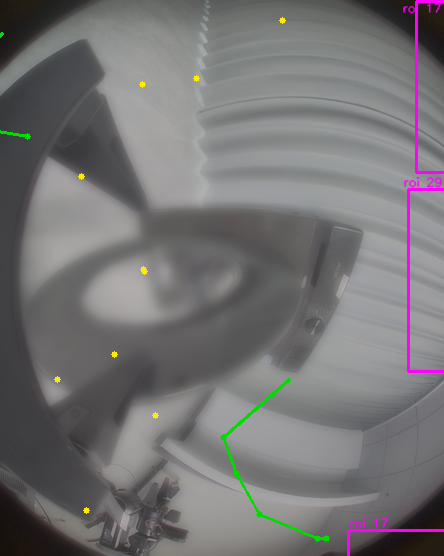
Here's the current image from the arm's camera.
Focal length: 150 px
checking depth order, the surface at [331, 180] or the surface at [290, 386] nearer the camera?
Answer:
The surface at [331, 180]
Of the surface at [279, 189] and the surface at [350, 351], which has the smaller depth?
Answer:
The surface at [279, 189]
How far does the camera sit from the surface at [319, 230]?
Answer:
31.5 centimeters
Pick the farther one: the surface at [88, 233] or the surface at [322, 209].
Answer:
The surface at [322, 209]
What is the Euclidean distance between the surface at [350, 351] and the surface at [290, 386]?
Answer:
84.8 centimeters
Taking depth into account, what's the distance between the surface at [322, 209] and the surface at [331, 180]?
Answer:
16.9 centimeters
